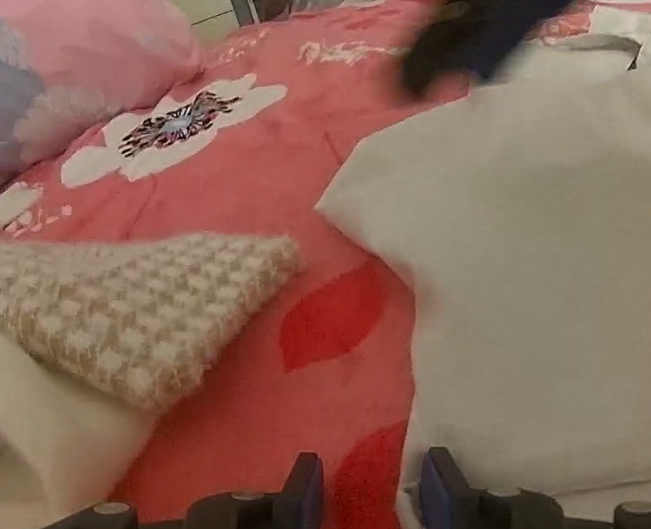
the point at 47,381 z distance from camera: 185 mm
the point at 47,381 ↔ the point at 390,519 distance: 117 mm
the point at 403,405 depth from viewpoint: 184 mm
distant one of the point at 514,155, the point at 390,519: the point at 514,155
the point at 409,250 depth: 213 mm
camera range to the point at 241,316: 231 mm
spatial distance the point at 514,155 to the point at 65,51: 514 mm
